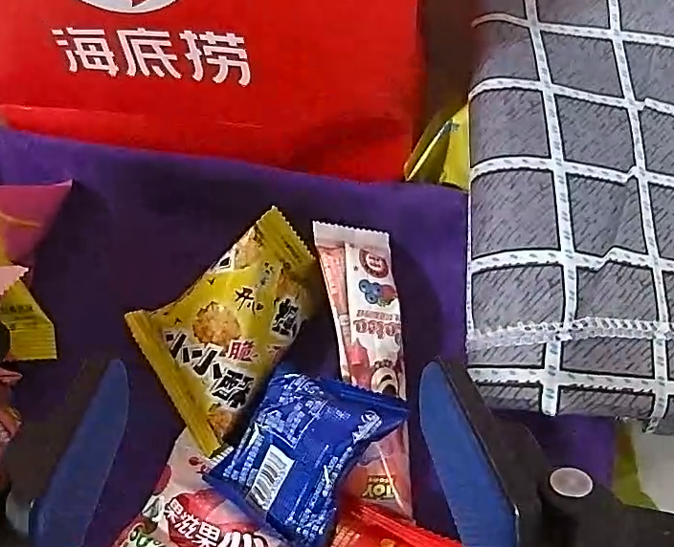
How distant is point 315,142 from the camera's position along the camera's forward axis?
252 millimetres

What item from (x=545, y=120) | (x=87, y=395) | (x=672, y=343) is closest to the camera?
(x=87, y=395)

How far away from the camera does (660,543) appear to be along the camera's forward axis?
0.233 ft

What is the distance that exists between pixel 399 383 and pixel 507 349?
4.4cm

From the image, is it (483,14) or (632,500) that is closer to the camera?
(632,500)

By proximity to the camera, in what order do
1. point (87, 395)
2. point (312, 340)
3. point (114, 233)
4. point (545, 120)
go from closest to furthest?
point (87, 395), point (545, 120), point (312, 340), point (114, 233)

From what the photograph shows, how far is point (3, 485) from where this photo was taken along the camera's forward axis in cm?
7.0

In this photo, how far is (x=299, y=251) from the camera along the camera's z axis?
22.0 centimetres

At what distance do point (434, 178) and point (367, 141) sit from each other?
37mm

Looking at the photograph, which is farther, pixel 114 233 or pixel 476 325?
pixel 114 233

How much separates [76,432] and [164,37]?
0.586 ft

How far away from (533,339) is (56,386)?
19.7 centimetres

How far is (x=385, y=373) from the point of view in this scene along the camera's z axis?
0.214m

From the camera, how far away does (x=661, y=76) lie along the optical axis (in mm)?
234

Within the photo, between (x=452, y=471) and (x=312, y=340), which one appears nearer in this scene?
(x=452, y=471)

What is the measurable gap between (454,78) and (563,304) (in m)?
0.130

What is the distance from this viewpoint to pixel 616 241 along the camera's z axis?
0.661 ft

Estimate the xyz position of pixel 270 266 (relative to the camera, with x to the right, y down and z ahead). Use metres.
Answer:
(-0.023, -0.002, 0.208)

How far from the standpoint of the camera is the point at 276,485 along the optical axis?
192 mm

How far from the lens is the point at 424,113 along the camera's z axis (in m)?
0.260

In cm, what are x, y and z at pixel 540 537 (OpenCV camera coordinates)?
(2.9, 3.7, 7.3)

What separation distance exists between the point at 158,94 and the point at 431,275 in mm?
143

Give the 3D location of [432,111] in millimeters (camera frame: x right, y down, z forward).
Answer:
(46, -75, 268)
